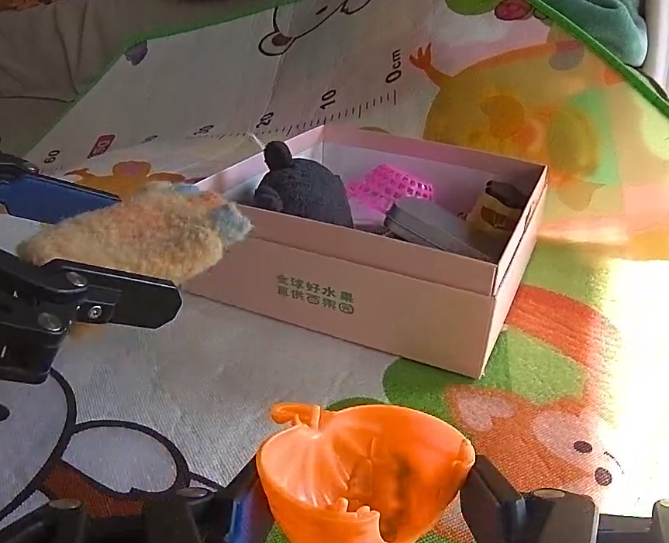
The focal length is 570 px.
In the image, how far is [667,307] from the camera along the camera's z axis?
349mm

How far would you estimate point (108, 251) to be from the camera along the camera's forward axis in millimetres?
197

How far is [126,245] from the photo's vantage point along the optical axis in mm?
201

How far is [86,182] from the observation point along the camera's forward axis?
0.54m

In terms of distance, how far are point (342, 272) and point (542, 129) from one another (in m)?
0.32

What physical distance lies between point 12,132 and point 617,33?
1.20 m

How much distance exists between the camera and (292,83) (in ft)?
2.54

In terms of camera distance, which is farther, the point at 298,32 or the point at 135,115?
the point at 135,115

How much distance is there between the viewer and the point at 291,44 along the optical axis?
0.82m

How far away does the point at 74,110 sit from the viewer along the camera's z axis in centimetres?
93.1

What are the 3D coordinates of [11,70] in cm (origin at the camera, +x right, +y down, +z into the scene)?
(-101.3, -65.2, 153.9)

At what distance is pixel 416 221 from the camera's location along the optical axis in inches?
14.24

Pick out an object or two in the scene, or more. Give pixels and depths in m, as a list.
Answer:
- small yellow-brown container [497,206]: 0.402 m
- orange apple-shaped cup [365,489]: 0.120 m
- flat grey tin [431,221]: 0.363 m
- cartoon-printed play mat [222,365]: 0.307 m
- open pink cardboard box [361,295]: 0.307 m

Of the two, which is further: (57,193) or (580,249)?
(580,249)

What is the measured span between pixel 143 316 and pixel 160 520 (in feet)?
0.33

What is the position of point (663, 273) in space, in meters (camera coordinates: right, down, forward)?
(0.243, -0.003, 0.382)

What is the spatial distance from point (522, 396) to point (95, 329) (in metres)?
0.25

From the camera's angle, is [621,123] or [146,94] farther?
[146,94]
